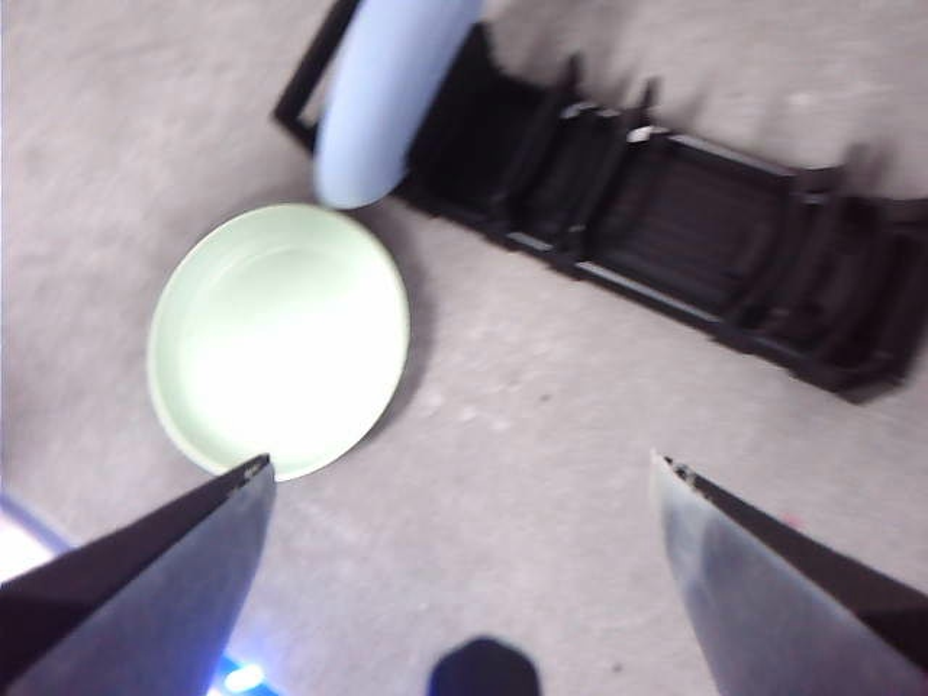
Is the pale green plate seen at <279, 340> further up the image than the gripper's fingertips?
yes
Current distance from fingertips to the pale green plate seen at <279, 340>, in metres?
approximately 0.379 metres
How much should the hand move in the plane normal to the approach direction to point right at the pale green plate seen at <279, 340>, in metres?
left: 0.144 metres / down: 0.098 metres
